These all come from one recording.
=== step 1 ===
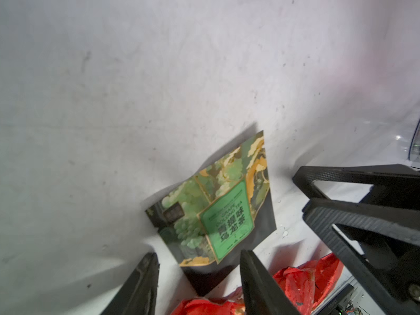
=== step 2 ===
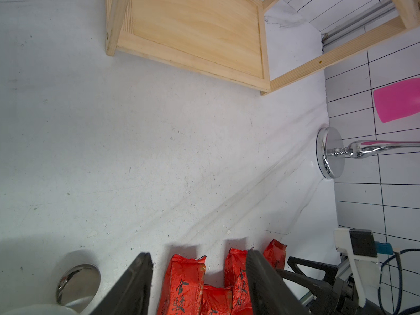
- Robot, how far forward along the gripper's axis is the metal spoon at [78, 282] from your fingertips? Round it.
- 4 cm
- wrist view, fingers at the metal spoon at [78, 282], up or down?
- down
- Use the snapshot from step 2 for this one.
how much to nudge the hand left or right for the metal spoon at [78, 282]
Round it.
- left by 11 cm
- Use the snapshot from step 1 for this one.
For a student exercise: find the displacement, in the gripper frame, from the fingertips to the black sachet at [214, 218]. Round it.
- right by 1 cm, then up by 1 cm, then forward by 2 cm
